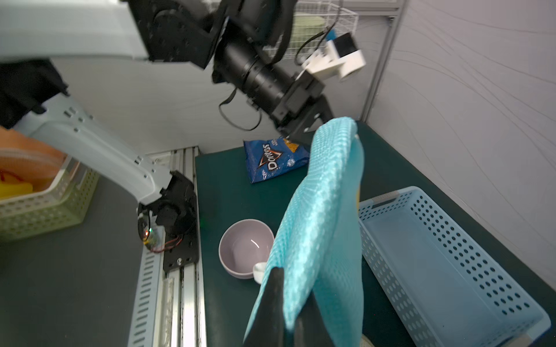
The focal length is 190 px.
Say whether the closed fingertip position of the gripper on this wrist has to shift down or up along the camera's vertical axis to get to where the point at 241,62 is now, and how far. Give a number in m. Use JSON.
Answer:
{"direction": "up", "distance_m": 0.171}

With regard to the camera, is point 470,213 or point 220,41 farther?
point 470,213

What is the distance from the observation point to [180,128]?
66.4 centimetres

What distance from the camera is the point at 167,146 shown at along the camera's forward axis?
68.9 centimetres

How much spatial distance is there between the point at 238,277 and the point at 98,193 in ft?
1.658

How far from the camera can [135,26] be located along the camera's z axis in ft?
0.703

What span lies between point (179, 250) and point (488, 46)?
0.898m

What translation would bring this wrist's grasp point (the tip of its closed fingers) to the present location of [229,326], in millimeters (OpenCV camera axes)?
(-107, 232, 279)

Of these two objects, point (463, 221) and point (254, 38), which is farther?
point (463, 221)

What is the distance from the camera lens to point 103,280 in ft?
1.374

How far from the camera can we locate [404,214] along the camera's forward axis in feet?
1.841

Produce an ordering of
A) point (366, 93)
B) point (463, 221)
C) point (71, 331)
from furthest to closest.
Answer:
point (366, 93) > point (463, 221) > point (71, 331)

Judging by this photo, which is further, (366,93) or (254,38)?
(366,93)

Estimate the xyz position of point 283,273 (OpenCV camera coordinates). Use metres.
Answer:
(-0.001, 0.042, 0.083)

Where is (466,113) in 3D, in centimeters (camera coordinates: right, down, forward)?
(52.2, -14.7, 56.0)

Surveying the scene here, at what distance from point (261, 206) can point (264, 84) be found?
1.271ft

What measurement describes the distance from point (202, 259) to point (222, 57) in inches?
16.14

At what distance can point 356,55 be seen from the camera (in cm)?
25.6

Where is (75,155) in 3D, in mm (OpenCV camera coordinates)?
(-323, -19, 299)

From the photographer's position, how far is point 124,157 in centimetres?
33.4

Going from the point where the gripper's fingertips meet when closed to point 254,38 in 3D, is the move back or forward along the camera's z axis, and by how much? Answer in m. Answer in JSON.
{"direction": "forward", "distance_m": 0.134}

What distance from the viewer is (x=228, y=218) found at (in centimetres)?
54.0

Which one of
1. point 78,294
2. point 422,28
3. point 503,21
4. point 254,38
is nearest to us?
point 254,38

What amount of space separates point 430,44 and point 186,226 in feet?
2.860

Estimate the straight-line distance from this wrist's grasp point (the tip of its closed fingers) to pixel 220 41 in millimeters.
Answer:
249

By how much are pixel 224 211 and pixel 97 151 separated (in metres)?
0.311

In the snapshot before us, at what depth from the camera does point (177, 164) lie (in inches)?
26.34
